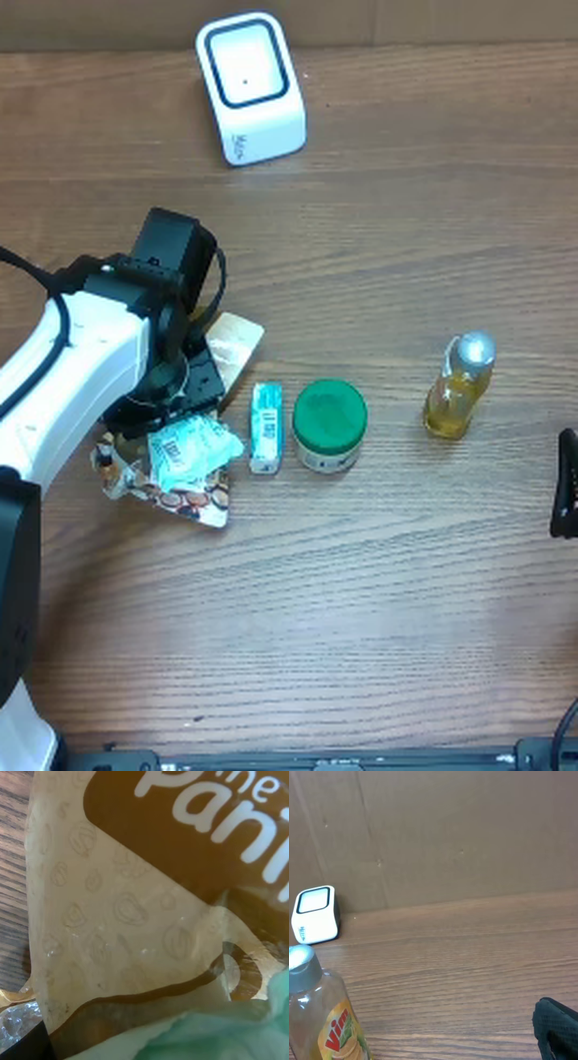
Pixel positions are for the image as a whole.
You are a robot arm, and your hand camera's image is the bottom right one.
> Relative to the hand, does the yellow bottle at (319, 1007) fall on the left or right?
Left!
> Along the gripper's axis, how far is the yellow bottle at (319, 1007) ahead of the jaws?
The yellow bottle at (319, 1007): 7.9 centimetres.
